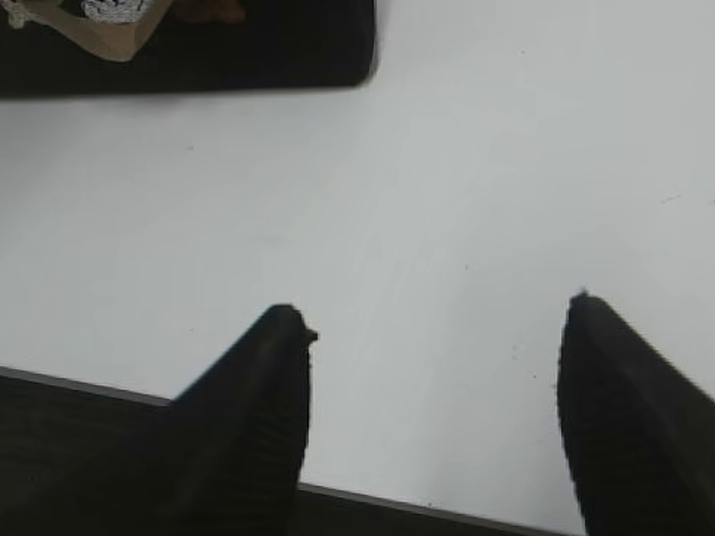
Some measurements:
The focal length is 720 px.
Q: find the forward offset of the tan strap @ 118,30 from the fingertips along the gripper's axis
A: Along where the gripper points, the separation between its tips and the tan strap @ 118,30 is 11.6 inches.
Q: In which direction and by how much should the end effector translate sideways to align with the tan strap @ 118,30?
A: The lateral move that lines the hand up with the tan strap @ 118,30 is 6.4 inches left.
